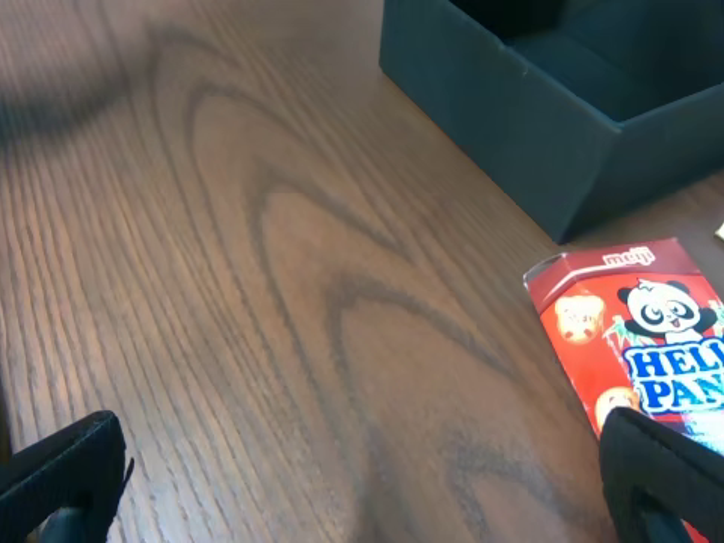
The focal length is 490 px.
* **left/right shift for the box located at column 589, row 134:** right 11 centimeters
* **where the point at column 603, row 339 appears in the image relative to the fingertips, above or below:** above
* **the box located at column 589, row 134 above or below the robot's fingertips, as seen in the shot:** above
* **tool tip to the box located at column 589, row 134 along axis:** 16 centimeters
